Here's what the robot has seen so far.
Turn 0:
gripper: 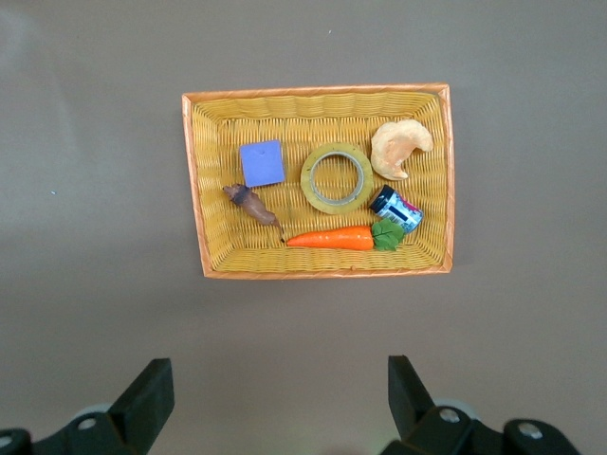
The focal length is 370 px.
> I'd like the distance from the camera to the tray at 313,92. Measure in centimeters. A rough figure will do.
53
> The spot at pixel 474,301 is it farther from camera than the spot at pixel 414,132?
Yes
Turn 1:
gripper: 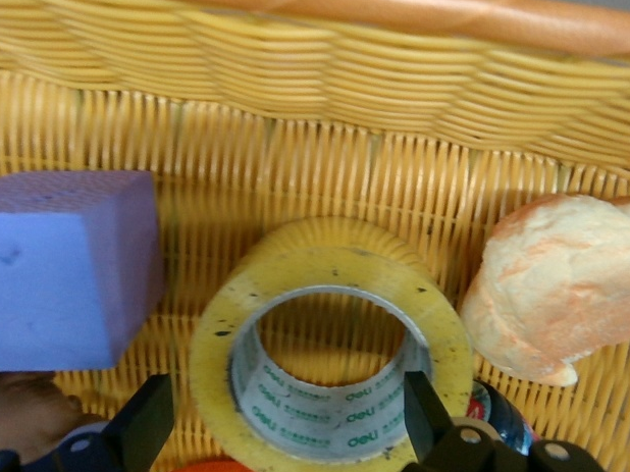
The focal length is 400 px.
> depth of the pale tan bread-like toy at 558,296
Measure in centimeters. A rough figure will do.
14
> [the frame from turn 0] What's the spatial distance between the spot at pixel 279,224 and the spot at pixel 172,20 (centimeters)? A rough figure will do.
37
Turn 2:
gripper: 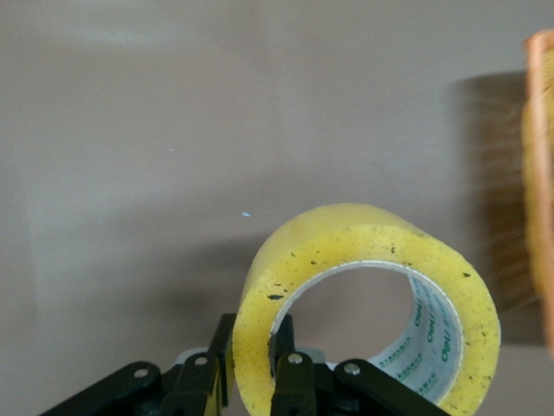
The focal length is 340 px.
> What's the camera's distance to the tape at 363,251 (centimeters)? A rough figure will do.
12
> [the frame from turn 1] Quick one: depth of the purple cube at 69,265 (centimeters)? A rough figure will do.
13
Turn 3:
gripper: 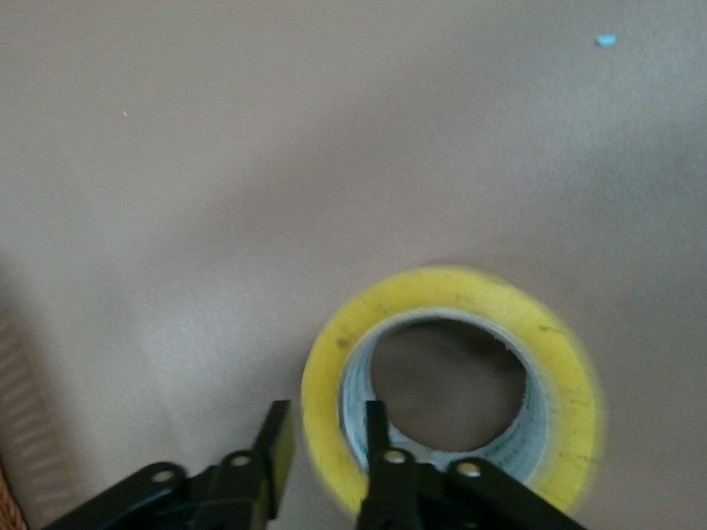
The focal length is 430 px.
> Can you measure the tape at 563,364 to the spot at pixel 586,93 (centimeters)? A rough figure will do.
12
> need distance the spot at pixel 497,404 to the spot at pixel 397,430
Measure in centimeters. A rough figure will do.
5
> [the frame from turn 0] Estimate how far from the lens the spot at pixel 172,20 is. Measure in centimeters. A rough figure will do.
58
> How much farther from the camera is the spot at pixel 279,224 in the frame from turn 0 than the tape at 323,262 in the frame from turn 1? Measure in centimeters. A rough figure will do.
48
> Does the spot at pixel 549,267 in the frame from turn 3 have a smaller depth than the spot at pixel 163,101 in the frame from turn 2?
Yes
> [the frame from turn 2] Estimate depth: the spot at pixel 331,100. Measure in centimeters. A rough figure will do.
37
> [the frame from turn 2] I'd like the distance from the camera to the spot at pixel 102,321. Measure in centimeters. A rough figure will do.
41
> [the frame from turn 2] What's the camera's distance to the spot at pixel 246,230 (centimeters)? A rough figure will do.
39
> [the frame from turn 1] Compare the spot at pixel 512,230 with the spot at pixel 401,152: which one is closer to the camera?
spot at pixel 512,230
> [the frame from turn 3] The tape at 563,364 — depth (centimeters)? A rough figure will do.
15
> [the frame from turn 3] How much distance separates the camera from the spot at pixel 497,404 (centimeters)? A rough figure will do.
20
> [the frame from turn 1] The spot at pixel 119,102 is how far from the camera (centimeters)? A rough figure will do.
17
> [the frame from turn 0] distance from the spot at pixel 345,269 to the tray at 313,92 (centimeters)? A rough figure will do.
27
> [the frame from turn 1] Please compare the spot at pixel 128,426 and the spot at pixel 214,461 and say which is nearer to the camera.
spot at pixel 128,426
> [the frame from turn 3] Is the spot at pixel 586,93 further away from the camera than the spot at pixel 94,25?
No
